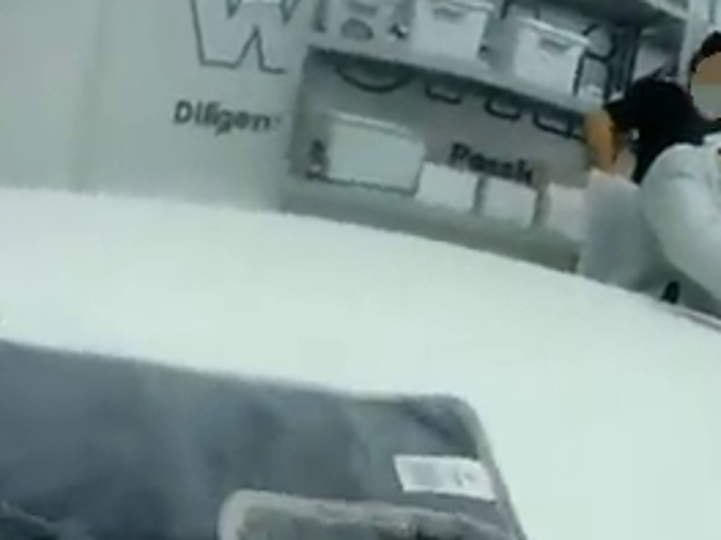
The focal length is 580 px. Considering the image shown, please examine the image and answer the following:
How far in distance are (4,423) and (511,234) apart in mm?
2303

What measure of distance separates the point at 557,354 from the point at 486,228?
1868mm

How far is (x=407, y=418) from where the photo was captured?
33.1cm

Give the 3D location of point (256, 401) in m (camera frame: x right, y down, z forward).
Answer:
(-0.060, 0.075, 0.323)

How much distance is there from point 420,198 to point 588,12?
4.581ft

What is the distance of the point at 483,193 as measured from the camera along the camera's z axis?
2.427m

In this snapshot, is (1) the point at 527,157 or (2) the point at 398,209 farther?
(1) the point at 527,157

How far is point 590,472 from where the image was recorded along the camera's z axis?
332 mm

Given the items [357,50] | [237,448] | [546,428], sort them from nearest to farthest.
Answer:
[237,448], [546,428], [357,50]

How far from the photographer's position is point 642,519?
0.290 metres

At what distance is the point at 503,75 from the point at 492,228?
2.126 ft

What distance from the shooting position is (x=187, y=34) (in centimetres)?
253.6

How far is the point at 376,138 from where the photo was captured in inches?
92.09

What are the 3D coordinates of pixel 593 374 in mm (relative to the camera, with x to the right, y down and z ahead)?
(229, 91, 531)

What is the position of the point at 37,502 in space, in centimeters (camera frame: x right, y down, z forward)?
(-13.4, 9.2, 19.9)

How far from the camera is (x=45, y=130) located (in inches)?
95.80

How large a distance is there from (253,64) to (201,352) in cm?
247.9

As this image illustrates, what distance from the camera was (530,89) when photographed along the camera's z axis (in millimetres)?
2086

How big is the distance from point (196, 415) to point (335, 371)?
127 mm

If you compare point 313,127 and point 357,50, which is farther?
point 313,127

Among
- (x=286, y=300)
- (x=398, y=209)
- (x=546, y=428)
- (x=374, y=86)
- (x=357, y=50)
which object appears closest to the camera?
(x=546, y=428)

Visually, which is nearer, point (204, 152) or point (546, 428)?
point (546, 428)

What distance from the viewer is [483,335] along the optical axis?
56.5 centimetres
